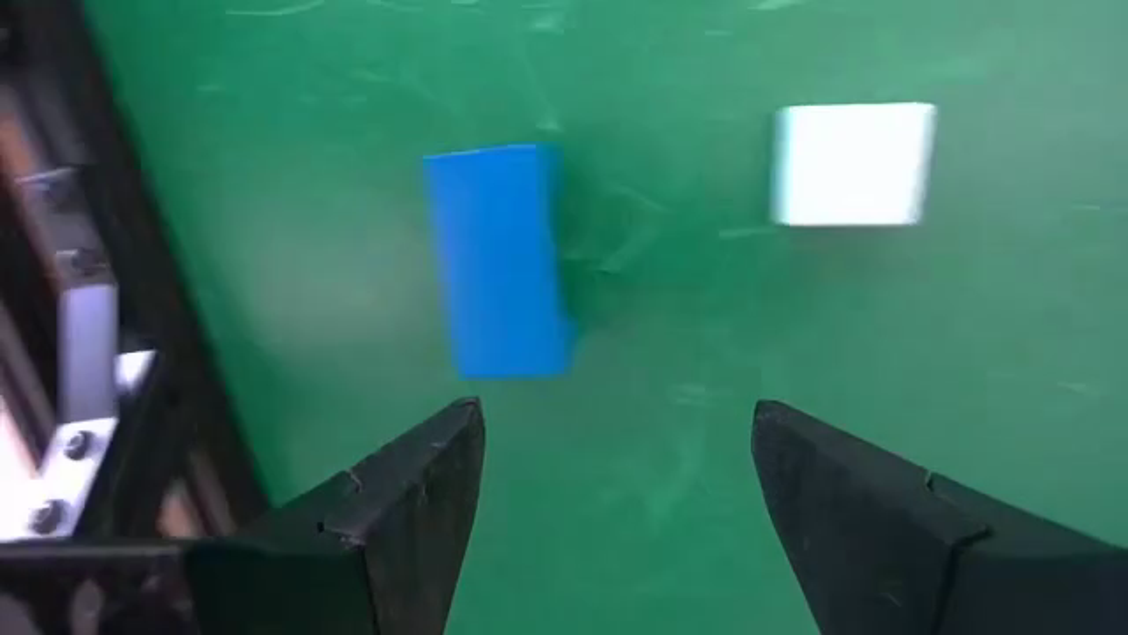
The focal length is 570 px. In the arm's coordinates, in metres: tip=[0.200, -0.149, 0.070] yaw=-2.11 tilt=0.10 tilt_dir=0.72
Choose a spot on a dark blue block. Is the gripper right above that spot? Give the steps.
Dark blue block: pixel (499, 261)
Spot straight below the gripper: (623, 316)
Offset right in the image ≈ -0.032 m
Offset up in the image ≈ 0.022 m
Image right, in the arm's axes = (cos(yaw), sin(yaw)) = (cos(-2.11), sin(-2.11)) = (-0.513, -0.858)
Image up, in the arm's axes = (-sin(yaw), cos(yaw)) = (0.858, -0.513)
Move = offset right × image right + offset up × image up = -0.032 × (-0.513, -0.858) + 0.022 × (0.858, -0.513) = (0.035, 0.016) m
New position = tip + move = (0.200, -0.149) + (0.035, 0.016) = (0.235, -0.133) m
Length of the move = √(0.035² + 0.016²) = 0.038 m
Lined up (within 0.02 m)? 0.038 ≥ 0.02, so no
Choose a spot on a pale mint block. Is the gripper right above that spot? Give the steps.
Pale mint block: pixel (853, 166)
Spot straight below the gripper: (623, 316)
Offset right in the image ≈ 0.055 m
Offset up in the image ≈ 0.045 m
Image right, in the arm's axes = (cos(yaw), sin(yaw)) = (cos(-2.11), sin(-2.11)) = (-0.513, -0.858)
Image up, in the arm's axes = (-sin(yaw), cos(yaw)) = (0.858, -0.513)
Move = offset right × image right + offset up × image up = 0.055 × (-0.513, -0.858) + 0.045 × (0.858, -0.513) = (0.010, -0.070) m
New position = tip + move = (0.200, -0.149) + (0.010, -0.070) = (0.210, -0.219) m
Length of the move = √(0.010² + (-0.070)²) = 0.071 m
Lined up (within 0.02 m)? 0.071 ≥ 0.02, so no
